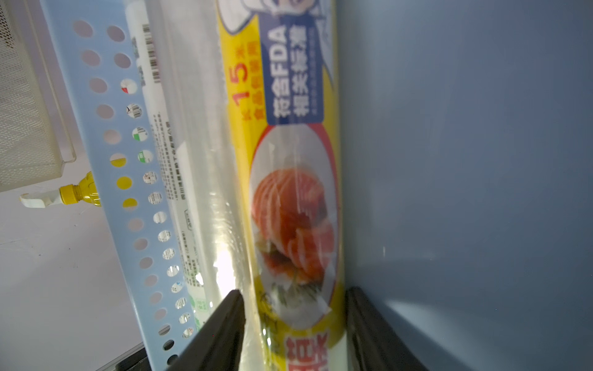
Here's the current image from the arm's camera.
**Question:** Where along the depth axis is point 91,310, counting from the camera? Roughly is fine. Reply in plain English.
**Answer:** The z-distance from the camera to point 91,310 is 20 in.

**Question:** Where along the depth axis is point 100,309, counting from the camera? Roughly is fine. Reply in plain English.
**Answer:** The z-distance from the camera to point 100,309 is 21 in.

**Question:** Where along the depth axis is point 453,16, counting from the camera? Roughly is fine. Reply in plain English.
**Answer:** The z-distance from the camera to point 453,16 is 2 in.

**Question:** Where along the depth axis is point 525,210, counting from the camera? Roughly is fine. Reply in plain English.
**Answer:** The z-distance from the camera to point 525,210 is 2 in.

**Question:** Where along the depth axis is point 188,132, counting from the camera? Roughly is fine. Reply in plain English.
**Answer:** The z-distance from the camera to point 188,132 is 4 in.

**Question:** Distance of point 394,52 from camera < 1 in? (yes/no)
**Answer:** No.

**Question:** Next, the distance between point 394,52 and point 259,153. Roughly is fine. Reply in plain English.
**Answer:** From point 394,52 to point 259,153 it is 2 in.

